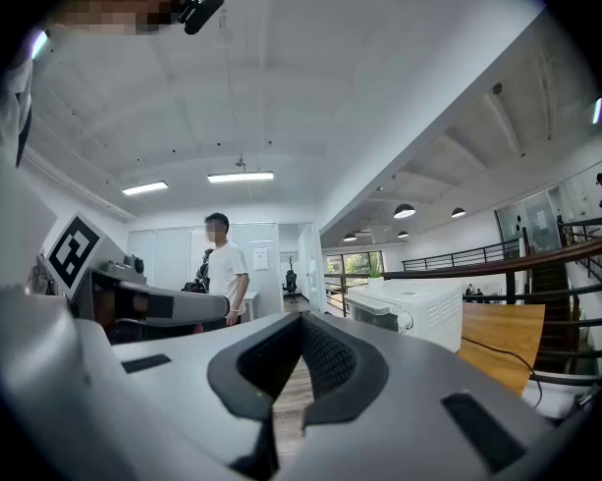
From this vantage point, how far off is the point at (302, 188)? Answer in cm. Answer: 383.3 cm
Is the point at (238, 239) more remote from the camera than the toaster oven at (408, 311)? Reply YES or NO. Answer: YES
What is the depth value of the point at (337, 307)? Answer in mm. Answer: 3224 mm
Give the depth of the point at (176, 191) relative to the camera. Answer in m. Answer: 3.175 m
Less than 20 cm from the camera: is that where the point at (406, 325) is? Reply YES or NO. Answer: NO
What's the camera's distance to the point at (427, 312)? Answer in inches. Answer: 11.7 in
